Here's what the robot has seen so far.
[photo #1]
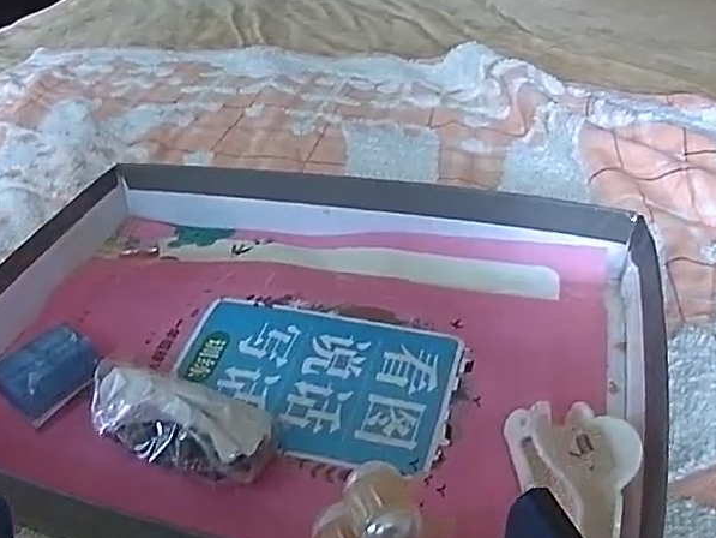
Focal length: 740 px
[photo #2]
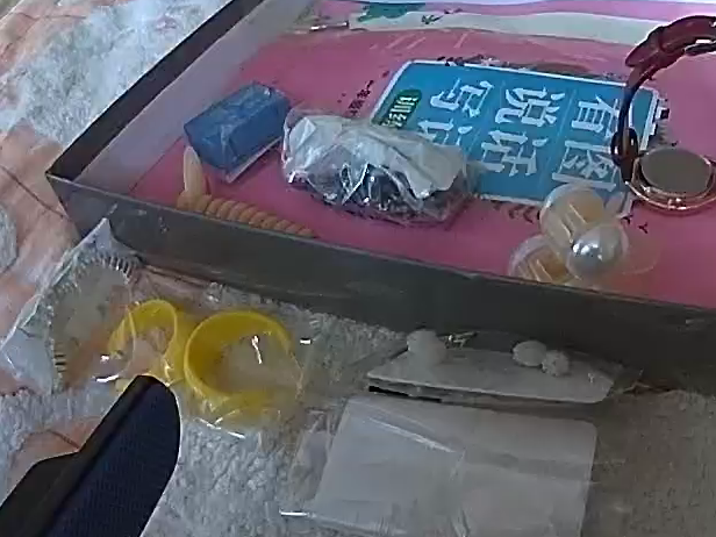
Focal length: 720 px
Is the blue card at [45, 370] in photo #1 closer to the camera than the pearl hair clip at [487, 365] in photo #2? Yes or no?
No.

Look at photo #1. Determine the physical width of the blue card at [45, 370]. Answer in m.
0.046 m.

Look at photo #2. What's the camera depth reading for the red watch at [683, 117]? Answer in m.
0.294 m.

